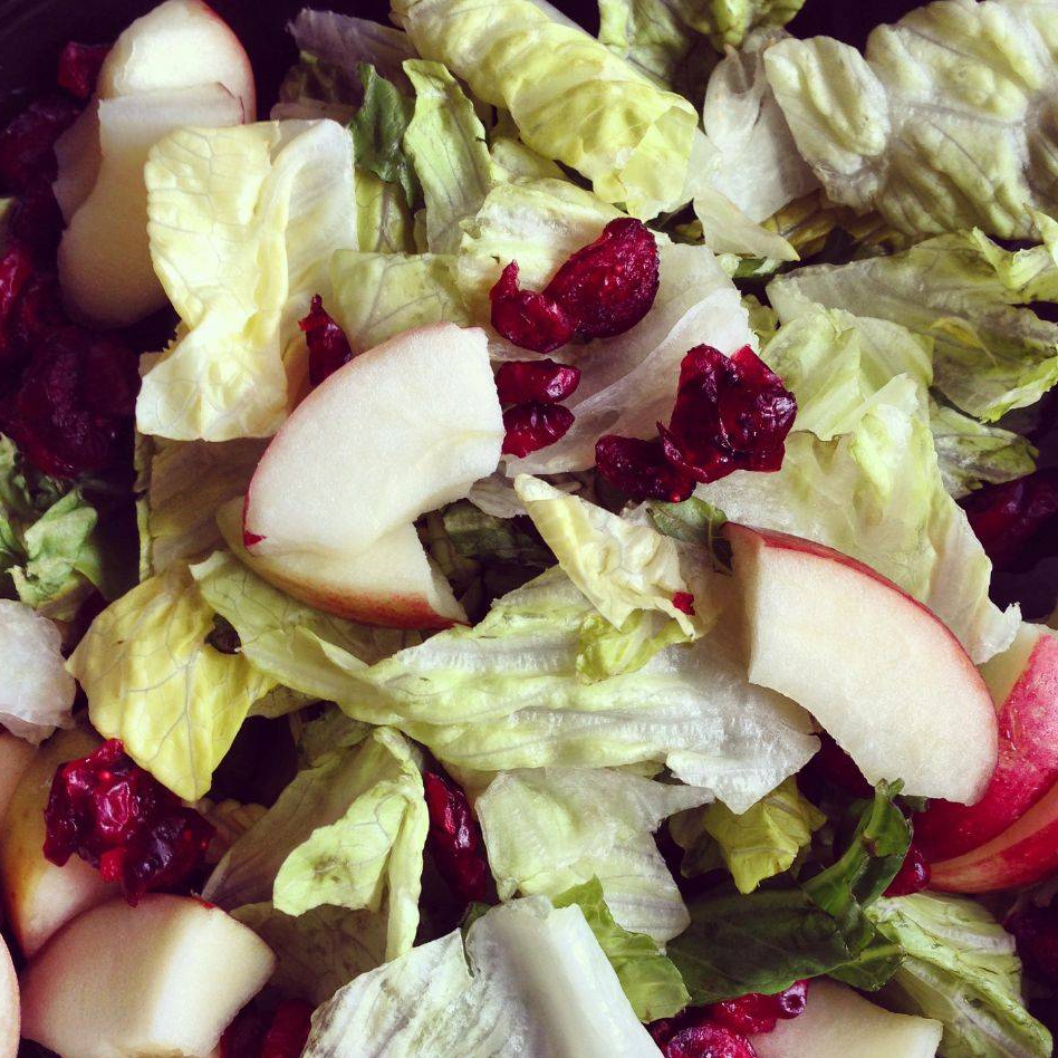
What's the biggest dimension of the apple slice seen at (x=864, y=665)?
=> 50 mm
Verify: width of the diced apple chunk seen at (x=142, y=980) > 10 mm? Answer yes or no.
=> yes
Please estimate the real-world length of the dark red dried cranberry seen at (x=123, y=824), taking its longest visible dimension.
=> 23 mm
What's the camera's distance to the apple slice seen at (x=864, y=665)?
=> 258 mm
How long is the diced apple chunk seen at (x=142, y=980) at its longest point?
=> 35 mm
